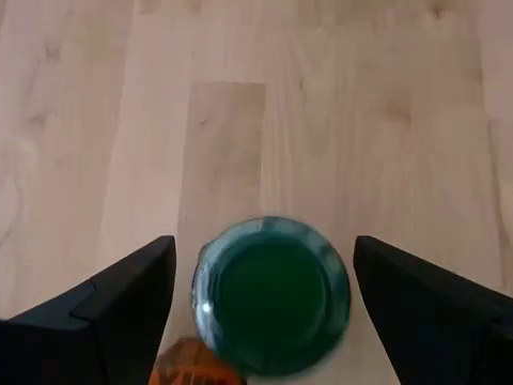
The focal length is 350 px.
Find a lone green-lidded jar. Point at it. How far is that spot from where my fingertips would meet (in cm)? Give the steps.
Where the fingertips would meet: at (264, 256), depth ~ 11.0 cm
Lone green-lidded jar: at (269, 293), depth ~ 9.4 cm
Ahead = object depth - fingertip depth = 9.4 - 11.0 = -1.6 cm
Right of the fingertips ~ 0.0 cm
Down from the fingertips ~ 0.7 cm
Distance = sqrt(ahead**2 + right**2 + down**2) = sqrt((-1.6)**2 + 0.0**2 + 0.7**2) = 1.7 cm
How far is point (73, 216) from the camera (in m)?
0.21
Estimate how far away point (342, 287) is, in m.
0.09
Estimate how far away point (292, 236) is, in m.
0.10
